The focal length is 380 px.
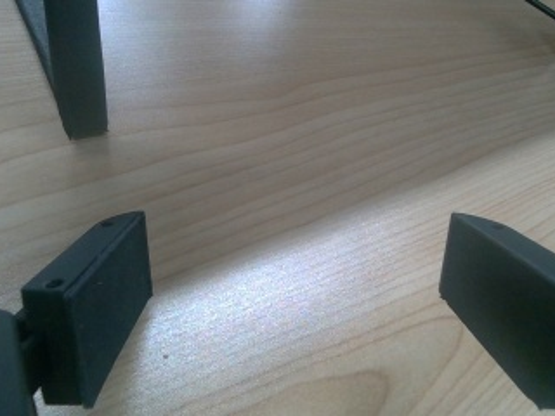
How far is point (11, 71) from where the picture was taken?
0.473 feet

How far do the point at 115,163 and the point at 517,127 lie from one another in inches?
8.86

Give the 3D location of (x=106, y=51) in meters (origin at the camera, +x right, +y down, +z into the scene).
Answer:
(-0.077, -0.071, 0.167)

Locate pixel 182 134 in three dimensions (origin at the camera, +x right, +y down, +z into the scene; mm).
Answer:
(-38, -30, 150)

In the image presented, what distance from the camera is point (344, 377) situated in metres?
0.110

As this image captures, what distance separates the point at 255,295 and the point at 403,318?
5.1 centimetres

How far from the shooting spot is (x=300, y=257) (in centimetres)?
13.1

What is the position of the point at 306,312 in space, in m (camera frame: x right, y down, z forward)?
(0.009, 0.033, 0.119)

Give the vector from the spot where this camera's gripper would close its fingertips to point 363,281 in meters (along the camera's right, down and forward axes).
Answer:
(0.024, 0.018, 0.018)

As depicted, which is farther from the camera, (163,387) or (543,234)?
(543,234)

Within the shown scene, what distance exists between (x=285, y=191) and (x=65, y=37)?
0.284 feet

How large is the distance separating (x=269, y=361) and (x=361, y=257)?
52mm

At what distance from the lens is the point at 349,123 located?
0.184 m

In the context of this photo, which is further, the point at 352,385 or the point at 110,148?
the point at 110,148

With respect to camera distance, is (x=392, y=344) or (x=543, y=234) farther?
(x=543, y=234)

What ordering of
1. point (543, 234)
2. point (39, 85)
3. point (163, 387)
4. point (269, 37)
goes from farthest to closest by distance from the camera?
point (269, 37)
point (543, 234)
point (39, 85)
point (163, 387)

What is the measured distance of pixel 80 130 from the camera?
129mm

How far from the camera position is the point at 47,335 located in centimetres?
5.7

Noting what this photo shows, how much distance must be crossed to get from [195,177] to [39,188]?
0.167 ft

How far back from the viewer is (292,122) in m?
0.173

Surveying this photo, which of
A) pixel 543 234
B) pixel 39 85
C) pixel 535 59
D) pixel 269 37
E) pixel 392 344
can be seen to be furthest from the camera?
pixel 535 59

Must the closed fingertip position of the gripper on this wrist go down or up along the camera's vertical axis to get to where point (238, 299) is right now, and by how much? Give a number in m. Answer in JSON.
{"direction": "down", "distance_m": 0.020}

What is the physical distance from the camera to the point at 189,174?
138mm

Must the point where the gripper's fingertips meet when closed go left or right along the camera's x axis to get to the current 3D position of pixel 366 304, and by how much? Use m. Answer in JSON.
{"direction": "right", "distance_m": 0.024}

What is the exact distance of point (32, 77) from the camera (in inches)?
5.73

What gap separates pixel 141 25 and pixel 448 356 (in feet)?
0.647

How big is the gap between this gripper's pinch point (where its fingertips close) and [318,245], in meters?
0.024
